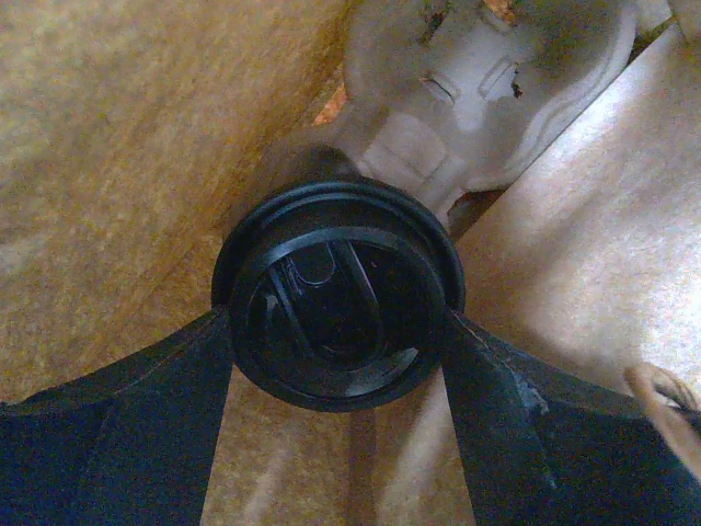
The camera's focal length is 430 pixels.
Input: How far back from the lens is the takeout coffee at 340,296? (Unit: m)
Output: 0.139 meters.
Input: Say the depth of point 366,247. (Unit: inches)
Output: 5.2 inches.
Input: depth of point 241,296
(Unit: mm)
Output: 129 millimeters.
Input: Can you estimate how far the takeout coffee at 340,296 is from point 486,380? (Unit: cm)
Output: 5.7 centimeters.
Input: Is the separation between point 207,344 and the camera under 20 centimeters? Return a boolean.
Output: True
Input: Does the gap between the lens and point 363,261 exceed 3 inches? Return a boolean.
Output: True
